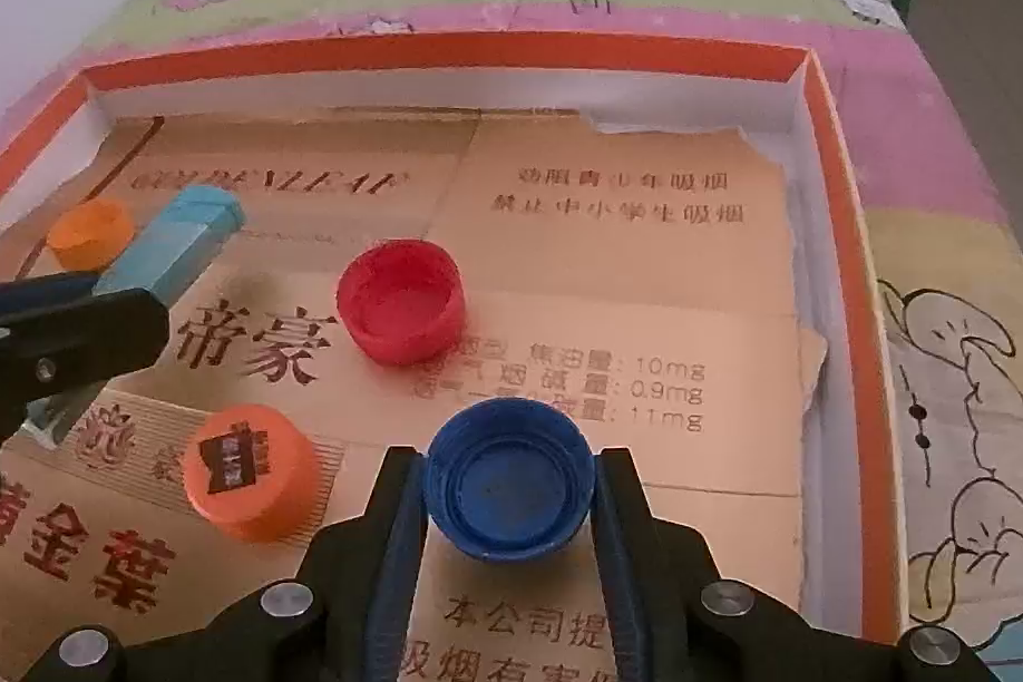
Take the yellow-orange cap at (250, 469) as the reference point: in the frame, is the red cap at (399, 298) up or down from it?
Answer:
Up
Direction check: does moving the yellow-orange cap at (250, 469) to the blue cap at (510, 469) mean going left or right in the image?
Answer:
Right
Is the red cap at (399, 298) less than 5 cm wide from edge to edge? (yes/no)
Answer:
Yes
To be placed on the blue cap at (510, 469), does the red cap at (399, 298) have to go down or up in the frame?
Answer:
Down
